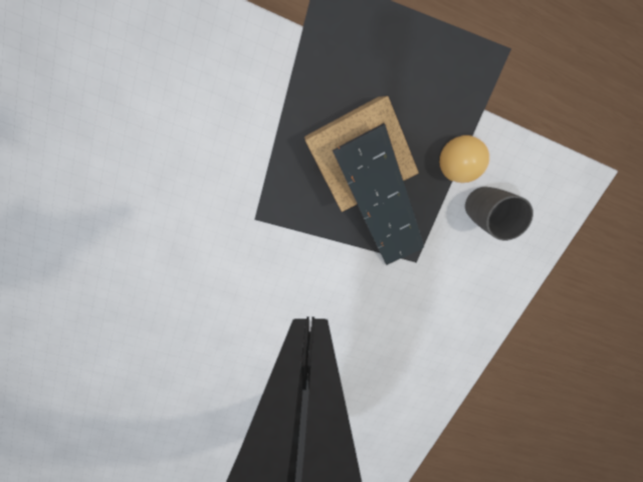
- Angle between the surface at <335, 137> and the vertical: 90 deg
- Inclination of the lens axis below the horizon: 68 deg
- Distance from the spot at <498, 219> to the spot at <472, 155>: 14.1cm
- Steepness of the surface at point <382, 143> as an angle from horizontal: 22 deg
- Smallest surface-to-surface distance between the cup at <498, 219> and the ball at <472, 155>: 2.9cm
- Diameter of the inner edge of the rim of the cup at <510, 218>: 6.2cm
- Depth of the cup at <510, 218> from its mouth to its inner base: 7.9cm
